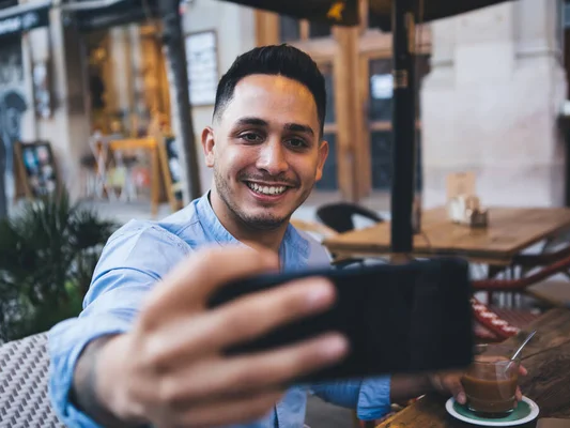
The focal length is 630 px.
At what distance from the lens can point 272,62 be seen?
1.44m

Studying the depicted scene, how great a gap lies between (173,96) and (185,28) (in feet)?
19.8

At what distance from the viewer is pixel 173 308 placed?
497mm

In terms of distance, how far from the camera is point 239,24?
8747mm

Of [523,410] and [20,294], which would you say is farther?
[20,294]

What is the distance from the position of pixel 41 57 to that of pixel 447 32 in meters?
8.11

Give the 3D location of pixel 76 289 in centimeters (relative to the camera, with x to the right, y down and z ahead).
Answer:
(-106, 38, 319)

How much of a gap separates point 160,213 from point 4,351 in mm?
8125

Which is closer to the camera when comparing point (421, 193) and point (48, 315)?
point (48, 315)

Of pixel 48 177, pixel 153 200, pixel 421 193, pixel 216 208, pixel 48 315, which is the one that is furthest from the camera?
pixel 48 177

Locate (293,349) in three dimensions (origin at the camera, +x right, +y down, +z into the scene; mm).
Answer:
(7, 109, 509)

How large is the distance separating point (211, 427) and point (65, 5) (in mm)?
11459

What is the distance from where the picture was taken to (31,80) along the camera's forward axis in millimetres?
11964

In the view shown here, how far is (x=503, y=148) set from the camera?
6.65m

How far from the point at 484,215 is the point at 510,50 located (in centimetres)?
328

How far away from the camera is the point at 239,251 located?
0.51 meters

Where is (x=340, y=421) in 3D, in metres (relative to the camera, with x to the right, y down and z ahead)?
(0.29, 1.07, 3.26)

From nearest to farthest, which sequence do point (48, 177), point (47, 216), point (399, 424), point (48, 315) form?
point (399, 424) → point (48, 315) → point (47, 216) → point (48, 177)

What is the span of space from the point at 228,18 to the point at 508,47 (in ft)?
13.1

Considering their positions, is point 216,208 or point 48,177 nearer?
point 216,208

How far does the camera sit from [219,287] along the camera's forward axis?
520mm

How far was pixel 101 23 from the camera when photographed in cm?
1105

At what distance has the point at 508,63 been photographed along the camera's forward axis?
6518mm
